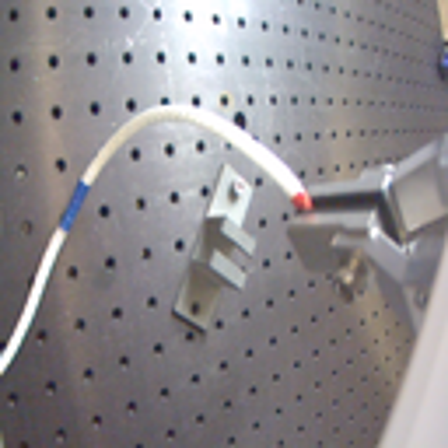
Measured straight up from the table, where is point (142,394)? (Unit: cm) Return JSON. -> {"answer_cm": 0.0}
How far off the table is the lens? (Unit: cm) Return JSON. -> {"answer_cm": 22.5}
